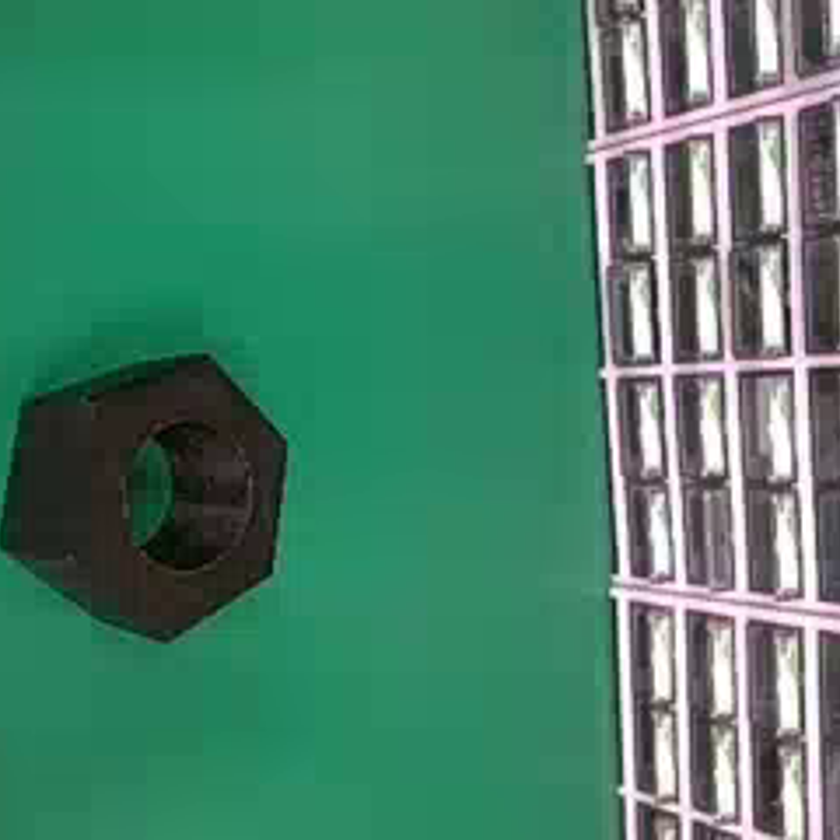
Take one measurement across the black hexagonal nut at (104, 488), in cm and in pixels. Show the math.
True span ≈ 9.2 cm
Edge pixels: (11, 477), (278, 510)
Apparent span = √((278 - 11)² + (510 - 477)²) = 269 px
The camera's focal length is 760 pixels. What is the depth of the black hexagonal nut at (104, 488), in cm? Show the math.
Distance from the camera = focal length × true span / apparent span = 760 × 9.2 / 269 = 26.0 cm
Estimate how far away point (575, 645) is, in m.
0.543
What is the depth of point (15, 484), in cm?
25.1
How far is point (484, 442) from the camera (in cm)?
46.3
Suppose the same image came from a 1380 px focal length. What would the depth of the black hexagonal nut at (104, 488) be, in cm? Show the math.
Distance from the camera = focal length × true span / apparent span = 1380 × 9.2 / 269 = 47.2 cm
